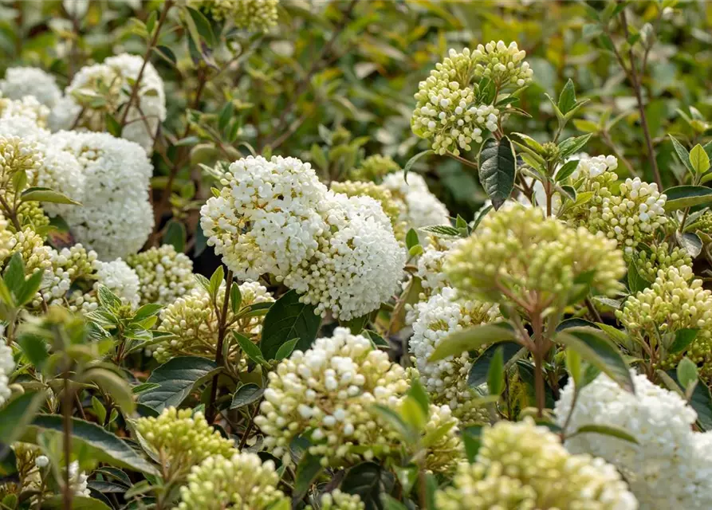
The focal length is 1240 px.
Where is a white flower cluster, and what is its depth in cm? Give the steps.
Pixel: (304, 236)
Opposite edges: (219, 193), (396, 284)
Size in the image = √((396 - 219)² + (284 - 193)²) = 199 px
True size ≈ 11.0 cm
Depth = focal length × true size / size in the image = 1240 × 11.0 / 199 = 68.5 cm
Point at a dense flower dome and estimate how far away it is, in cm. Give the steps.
Pixel: (451, 366)
Opposite edges: (443, 288), (462, 422)
Size in the image = √((462 - 443)² + (422 - 288)²) = 135 px
True size ≈ 7.4 cm
Depth = focal length × true size / size in the image = 1240 × 7.4 / 135 = 68.0 cm
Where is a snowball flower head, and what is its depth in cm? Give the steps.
Pixel: (532, 258)
Opposite edges: (447, 258), (623, 260)
Size in the image = √((623 - 447)² + (260 - 258)²) = 176 px
True size ≈ 8.0 cm
Depth = focal length × true size / size in the image = 1240 × 8.0 / 176 = 56.4 cm
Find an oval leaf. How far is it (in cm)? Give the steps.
Pixel: (497, 170)
Opposite edges: (497, 140), (498, 208)
Size in the image = √((498 - 497)² + (208 - 140)²) = 68 px
True size ≈ 3.7 cm
Depth = focal length × true size / size in the image = 1240 × 3.7 / 68 = 67.5 cm
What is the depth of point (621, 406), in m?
0.577
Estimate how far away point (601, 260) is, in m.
0.572
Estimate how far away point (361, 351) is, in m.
0.598
